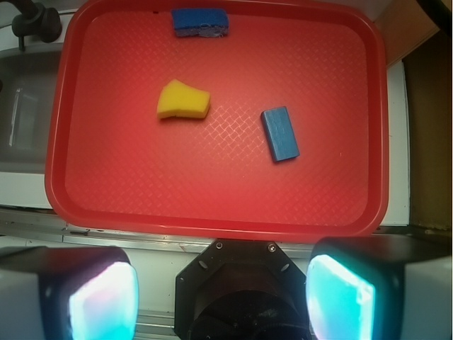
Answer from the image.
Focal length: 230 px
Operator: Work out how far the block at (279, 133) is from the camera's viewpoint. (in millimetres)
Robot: Around 271 millimetres
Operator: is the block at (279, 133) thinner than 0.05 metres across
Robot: Yes
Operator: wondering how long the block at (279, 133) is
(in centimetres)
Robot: Around 6 centimetres
